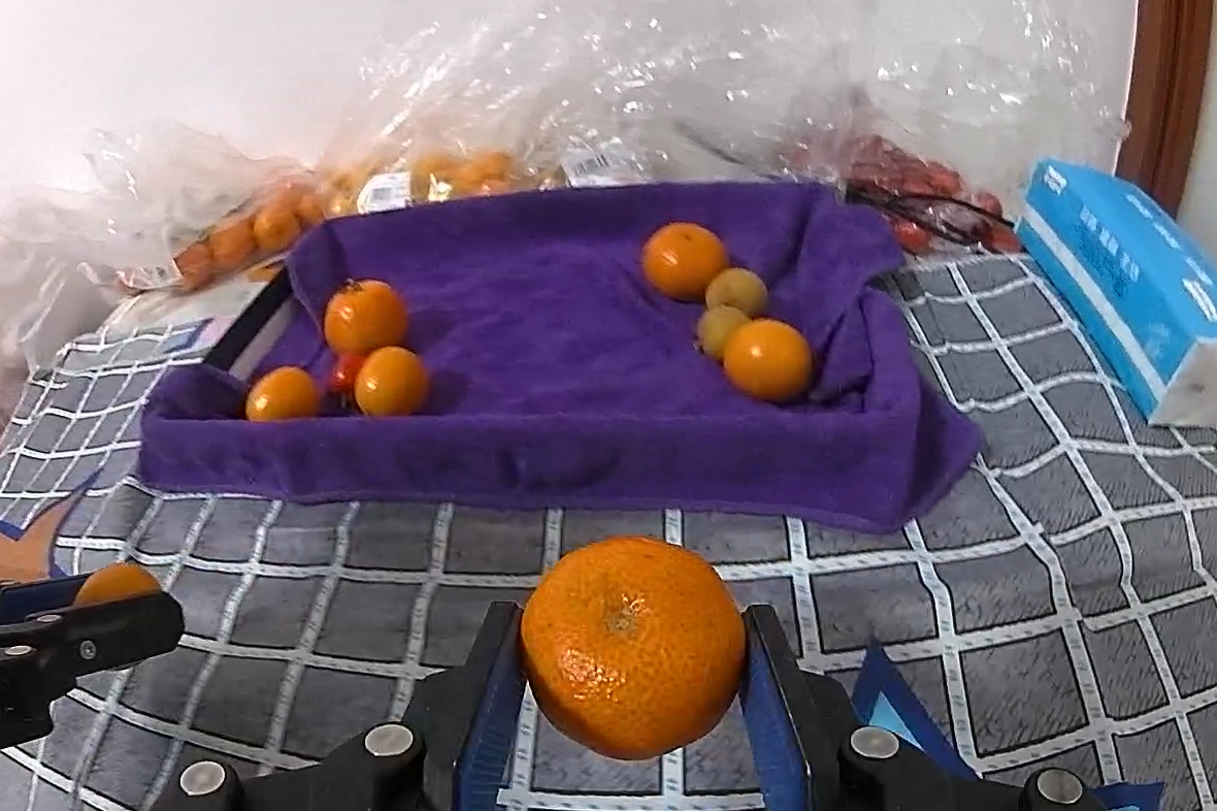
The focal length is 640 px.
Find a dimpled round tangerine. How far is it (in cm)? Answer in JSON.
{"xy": [633, 648], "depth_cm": 9.8}
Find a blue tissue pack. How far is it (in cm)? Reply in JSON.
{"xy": [1147, 295], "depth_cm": 20.8}
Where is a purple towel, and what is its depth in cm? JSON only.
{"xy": [538, 460], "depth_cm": 21.6}
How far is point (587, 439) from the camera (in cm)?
20.9
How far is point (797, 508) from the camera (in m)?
0.210
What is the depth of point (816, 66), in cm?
29.1
